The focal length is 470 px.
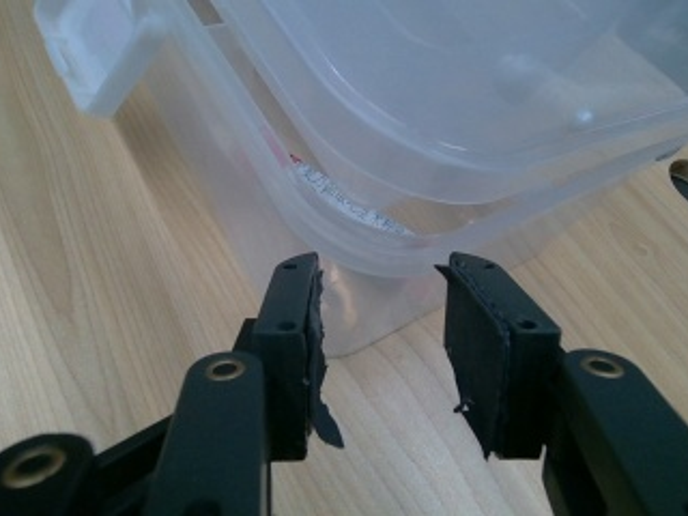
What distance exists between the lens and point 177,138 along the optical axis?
0.817 ft

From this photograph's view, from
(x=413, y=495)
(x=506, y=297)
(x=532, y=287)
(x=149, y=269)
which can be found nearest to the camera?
(x=506, y=297)

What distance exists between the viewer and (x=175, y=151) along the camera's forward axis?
245mm

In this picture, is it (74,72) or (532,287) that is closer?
(74,72)

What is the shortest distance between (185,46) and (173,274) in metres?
0.100

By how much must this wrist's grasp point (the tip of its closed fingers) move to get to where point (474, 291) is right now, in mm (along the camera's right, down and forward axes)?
(15, 0, -25)

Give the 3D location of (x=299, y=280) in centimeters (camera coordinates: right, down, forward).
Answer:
(-0.9, 0.5, 9.4)

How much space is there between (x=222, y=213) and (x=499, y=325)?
180mm

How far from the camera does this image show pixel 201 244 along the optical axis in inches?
8.71

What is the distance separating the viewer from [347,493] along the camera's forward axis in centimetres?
18.2

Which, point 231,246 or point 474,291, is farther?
point 231,246

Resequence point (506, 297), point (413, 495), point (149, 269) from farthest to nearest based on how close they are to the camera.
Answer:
point (149, 269)
point (413, 495)
point (506, 297)

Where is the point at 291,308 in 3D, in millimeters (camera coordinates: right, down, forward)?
(-9, 9, 82)

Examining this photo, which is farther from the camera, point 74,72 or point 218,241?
point 218,241

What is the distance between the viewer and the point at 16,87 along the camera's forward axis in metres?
0.243

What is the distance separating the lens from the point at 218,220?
0.230 metres

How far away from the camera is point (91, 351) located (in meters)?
0.187

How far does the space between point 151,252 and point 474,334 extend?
0.560 ft

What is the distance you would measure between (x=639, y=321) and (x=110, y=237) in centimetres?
27.8

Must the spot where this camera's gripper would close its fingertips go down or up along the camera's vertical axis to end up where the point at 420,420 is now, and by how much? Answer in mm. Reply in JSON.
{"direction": "down", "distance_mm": 64}

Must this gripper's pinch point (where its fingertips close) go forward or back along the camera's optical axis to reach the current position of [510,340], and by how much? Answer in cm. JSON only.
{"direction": "back", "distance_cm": 3.9}

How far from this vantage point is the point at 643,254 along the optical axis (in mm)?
285

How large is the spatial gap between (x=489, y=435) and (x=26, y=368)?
177mm

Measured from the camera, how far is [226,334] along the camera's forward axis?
0.203 m

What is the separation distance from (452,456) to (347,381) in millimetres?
55

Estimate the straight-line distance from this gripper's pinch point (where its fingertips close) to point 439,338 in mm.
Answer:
123

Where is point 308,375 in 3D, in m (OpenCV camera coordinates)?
(-0.006, 0.020, 0.078)
